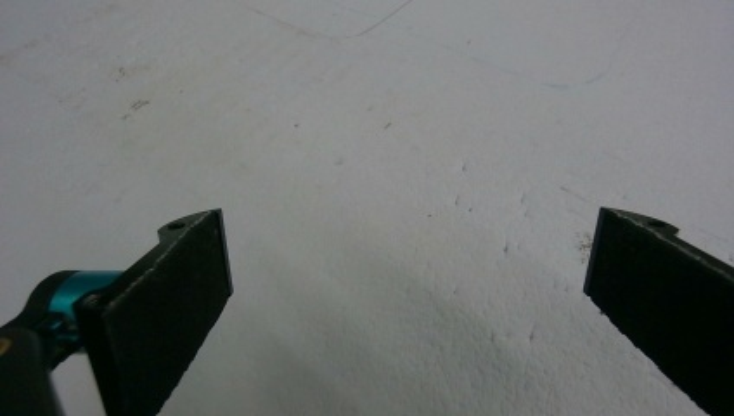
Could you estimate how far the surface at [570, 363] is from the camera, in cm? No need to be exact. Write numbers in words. Twelve centimetres.
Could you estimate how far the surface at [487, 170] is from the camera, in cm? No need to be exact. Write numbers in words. Seventeen centimetres.
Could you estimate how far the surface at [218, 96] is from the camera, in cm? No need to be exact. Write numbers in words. Twenty centimetres.
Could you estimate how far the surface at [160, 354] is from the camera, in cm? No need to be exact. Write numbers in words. Seven centimetres.
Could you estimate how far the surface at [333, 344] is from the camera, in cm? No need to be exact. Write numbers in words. Thirteen centimetres.
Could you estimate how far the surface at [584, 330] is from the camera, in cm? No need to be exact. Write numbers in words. Thirteen centimetres.
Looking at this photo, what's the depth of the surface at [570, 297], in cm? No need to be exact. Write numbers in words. Fourteen centimetres.
